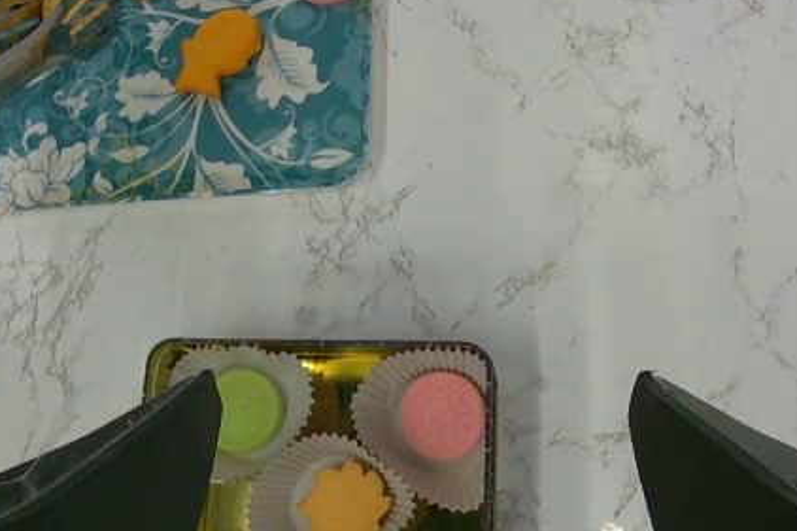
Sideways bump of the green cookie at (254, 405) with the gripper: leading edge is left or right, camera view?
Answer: left
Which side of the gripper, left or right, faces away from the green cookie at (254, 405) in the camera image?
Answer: right
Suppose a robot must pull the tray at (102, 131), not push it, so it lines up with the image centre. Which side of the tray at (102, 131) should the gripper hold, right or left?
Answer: right
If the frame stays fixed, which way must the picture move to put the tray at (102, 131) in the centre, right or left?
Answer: right
